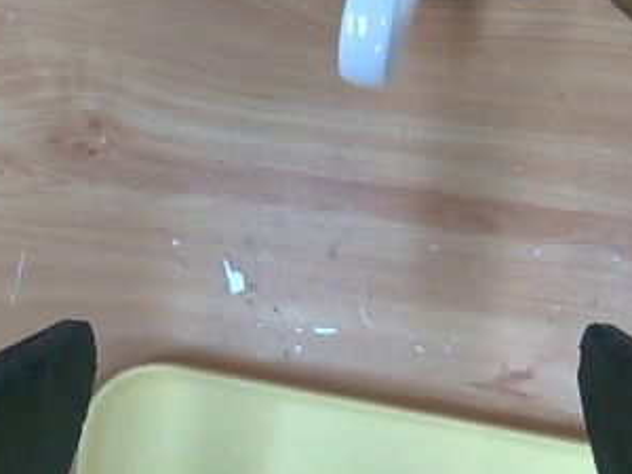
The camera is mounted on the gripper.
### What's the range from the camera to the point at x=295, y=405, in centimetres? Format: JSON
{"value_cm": 32.9}

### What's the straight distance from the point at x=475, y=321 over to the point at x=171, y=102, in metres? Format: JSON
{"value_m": 0.148}

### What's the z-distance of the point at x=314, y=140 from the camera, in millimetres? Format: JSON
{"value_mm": 322}

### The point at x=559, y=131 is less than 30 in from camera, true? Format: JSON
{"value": true}

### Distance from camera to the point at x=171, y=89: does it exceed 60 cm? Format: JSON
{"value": false}

